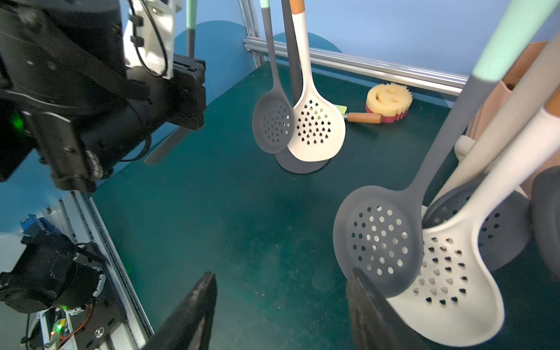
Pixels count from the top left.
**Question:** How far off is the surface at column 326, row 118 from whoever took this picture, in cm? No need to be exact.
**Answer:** Its depth is about 37 cm.

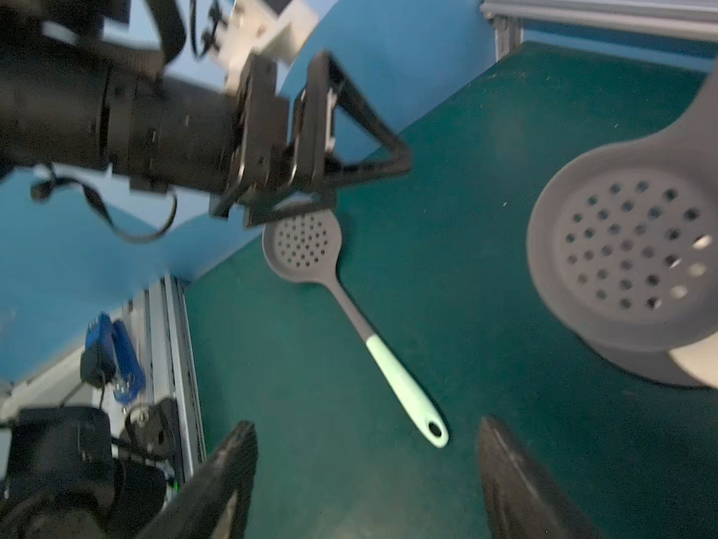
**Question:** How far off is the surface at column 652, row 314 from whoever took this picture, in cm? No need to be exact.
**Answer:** Its depth is about 17 cm.

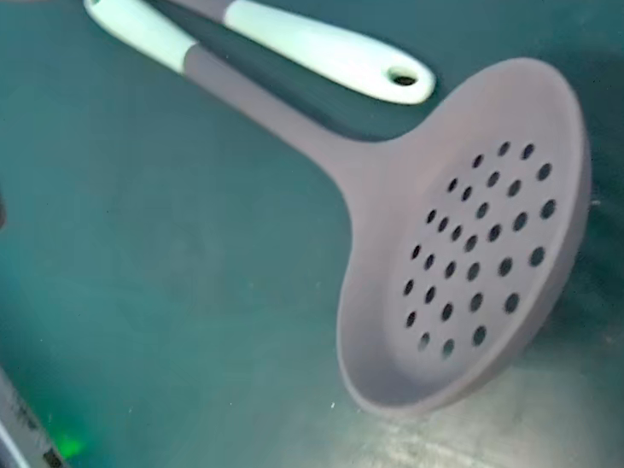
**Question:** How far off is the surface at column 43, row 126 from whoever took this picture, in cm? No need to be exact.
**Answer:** Its depth is about 35 cm.

